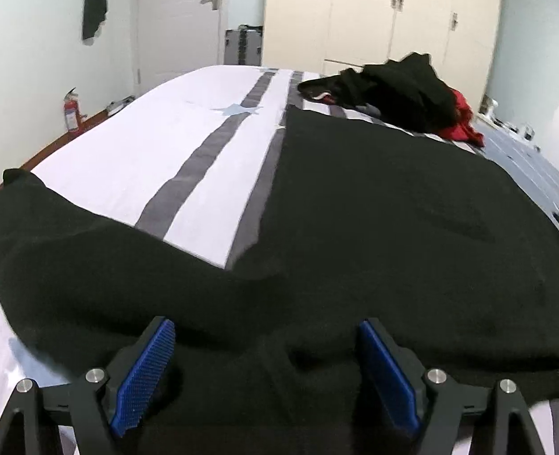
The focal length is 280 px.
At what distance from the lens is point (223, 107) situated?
1.653ft

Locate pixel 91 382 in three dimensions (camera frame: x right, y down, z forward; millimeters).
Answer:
(-58, 47, 60)

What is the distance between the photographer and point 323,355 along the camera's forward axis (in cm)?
13.2

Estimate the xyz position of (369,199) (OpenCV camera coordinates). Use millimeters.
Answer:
(92, -30, 273)

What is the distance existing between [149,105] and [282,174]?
1.291 feet

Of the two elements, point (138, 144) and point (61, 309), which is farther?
point (138, 144)

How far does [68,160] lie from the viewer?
0.977 feet

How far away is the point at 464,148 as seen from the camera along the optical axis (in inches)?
22.48

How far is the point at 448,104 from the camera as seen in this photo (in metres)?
0.550

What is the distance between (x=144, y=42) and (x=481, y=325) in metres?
2.818

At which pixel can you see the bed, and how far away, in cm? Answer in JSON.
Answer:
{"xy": [185, 165], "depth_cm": 30.6}

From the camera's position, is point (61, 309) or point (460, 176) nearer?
point (61, 309)

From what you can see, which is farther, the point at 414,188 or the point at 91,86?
the point at 91,86

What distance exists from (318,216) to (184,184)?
0.467ft

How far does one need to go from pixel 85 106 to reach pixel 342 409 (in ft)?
8.007

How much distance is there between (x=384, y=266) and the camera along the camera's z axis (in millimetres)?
195

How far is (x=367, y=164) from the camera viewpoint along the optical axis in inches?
13.48

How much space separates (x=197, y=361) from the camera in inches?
4.89
